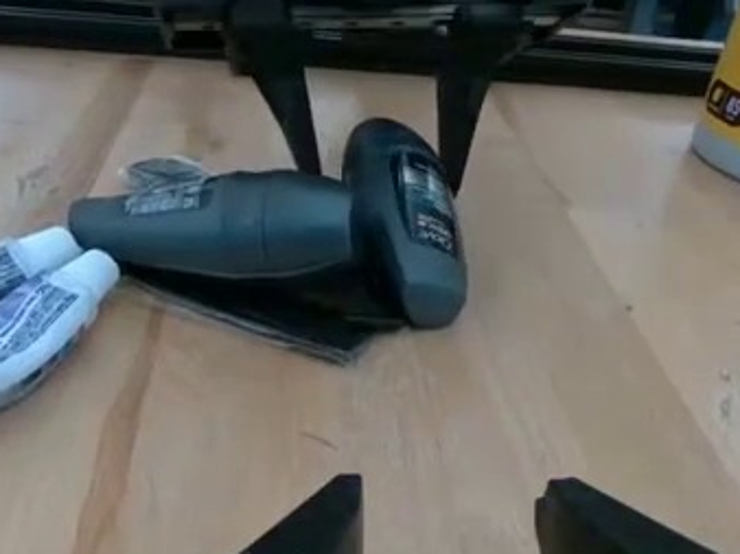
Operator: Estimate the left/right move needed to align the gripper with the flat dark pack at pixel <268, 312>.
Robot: left 5.2cm
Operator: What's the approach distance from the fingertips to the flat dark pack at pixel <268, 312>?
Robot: ~16.0cm
